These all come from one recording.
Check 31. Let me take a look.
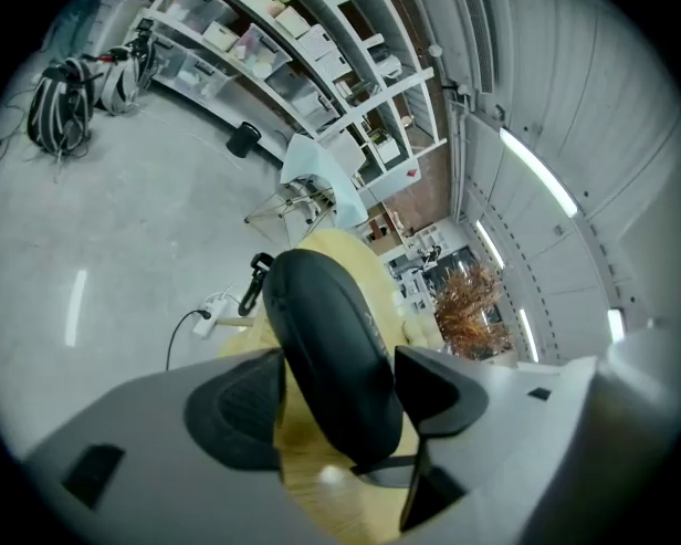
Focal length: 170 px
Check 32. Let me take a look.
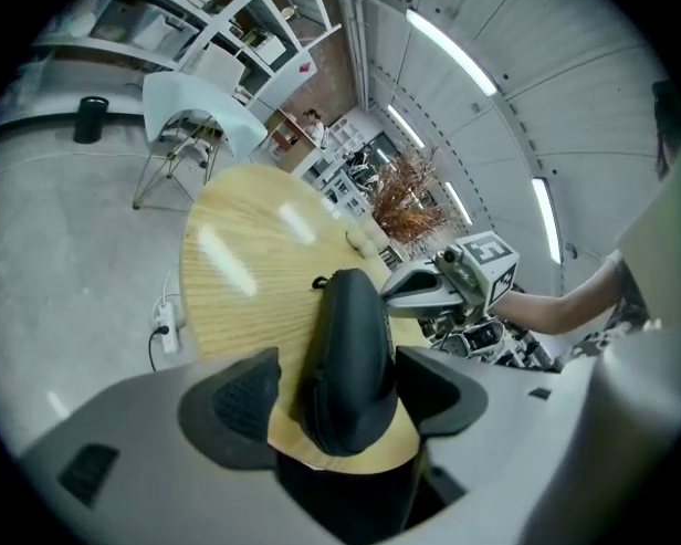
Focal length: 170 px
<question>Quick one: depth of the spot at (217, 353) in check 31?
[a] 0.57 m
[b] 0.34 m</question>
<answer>a</answer>
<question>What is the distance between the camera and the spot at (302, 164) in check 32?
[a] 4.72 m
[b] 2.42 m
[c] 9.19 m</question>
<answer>b</answer>
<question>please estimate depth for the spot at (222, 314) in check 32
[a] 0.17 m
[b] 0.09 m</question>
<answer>b</answer>
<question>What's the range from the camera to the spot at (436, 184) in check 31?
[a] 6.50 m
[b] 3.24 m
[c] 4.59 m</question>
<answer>b</answer>
